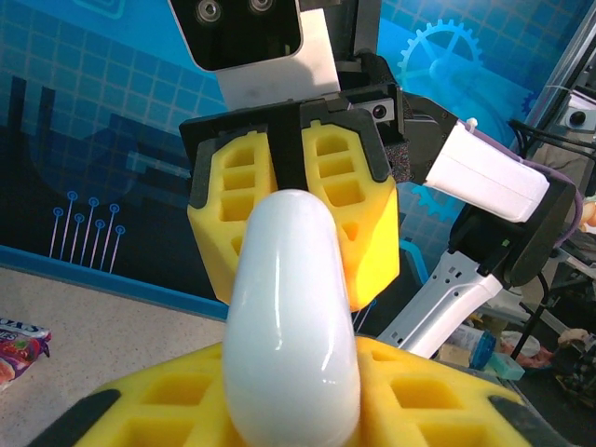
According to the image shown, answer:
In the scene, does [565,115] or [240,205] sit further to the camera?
[565,115]

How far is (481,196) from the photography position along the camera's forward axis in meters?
0.338

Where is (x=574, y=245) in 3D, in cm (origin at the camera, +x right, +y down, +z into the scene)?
(38.4, 3.1, 49.8)

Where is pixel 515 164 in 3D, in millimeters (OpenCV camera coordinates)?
(208, -56, 344)

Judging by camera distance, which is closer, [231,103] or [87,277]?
[231,103]

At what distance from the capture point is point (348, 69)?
22.6cm

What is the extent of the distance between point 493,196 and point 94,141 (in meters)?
0.610

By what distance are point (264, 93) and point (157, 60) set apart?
20.46 inches

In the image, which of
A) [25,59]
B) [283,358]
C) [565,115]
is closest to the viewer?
[283,358]

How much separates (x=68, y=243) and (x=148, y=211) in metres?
0.167

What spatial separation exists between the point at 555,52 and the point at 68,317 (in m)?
0.939

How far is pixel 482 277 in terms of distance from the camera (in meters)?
0.397

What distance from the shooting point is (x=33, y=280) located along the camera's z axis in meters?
0.601

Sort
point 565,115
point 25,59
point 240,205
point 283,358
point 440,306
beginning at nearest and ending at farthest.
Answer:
point 283,358 → point 240,205 → point 440,306 → point 25,59 → point 565,115

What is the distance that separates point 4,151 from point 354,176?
2.374 feet

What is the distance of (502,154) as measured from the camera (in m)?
0.333

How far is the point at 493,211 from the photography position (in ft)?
1.202

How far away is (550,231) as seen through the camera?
1.253 feet

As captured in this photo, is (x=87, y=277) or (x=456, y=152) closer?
(x=456, y=152)

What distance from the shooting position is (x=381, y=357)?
0.076 metres

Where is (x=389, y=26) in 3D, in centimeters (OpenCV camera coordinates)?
(15.3, -32.7, 59.9)

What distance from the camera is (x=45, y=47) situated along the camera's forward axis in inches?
21.92

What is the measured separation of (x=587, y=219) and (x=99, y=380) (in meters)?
0.683
